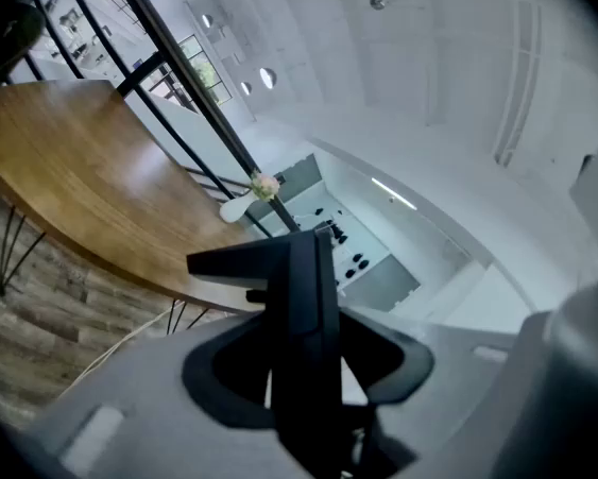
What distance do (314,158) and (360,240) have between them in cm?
270.2

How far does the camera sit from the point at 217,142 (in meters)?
2.092

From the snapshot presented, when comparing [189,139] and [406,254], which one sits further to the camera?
[406,254]

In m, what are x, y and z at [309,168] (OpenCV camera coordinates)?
(0.319, -2.128, 4.521)

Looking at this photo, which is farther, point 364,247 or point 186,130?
point 364,247

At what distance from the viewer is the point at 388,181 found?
1.962m

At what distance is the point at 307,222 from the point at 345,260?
5.623 feet

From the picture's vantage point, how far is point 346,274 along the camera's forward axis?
403.9cm

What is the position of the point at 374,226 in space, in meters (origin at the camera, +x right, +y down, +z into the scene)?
(2.041, -0.335, 4.102)

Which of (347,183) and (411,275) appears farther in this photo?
(347,183)

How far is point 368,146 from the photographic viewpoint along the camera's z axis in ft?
7.227

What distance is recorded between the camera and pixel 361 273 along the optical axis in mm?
3921

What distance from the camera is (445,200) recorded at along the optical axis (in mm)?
1408

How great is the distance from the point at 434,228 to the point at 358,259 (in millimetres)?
2107

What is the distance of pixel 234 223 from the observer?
1.109 m

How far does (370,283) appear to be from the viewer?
378.0 centimetres

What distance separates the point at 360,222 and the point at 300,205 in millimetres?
2084

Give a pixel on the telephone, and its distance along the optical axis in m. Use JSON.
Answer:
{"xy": [308, 322], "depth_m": 0.083}
